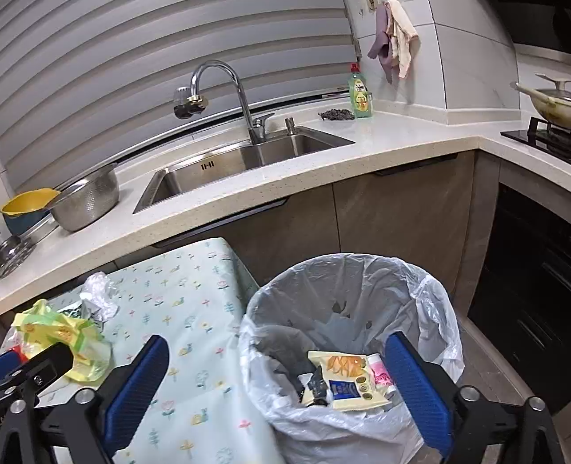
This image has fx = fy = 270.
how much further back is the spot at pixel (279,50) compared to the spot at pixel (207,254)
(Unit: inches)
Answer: 18.7
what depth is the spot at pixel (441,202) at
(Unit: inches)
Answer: 28.4
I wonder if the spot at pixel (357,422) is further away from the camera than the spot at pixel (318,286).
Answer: Nope.
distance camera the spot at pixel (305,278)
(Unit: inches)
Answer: 15.2
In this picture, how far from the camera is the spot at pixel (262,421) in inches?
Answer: 8.2
